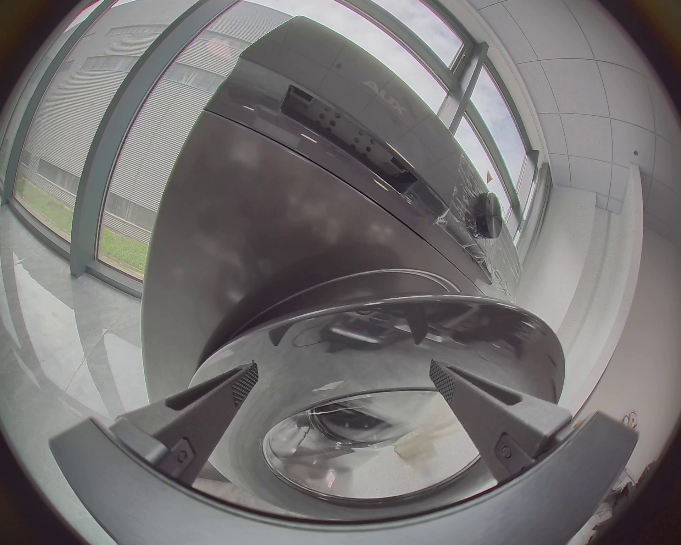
* **excess range of the surface at column 348, row 296 relative to the surface at column 270, row 262:** 4 centimeters
* **excess range of the surface at column 466, row 224 relative to the surface at column 200, row 188:** 8 centimeters
* **excess range of the surface at column 211, row 297 relative to the surface at column 200, row 134:** 4 centimeters
* **depth to the surface at column 345, row 191:** 13 centimeters
* **d(the surface at column 348, row 296, the surface at column 200, row 134):** 17 centimeters
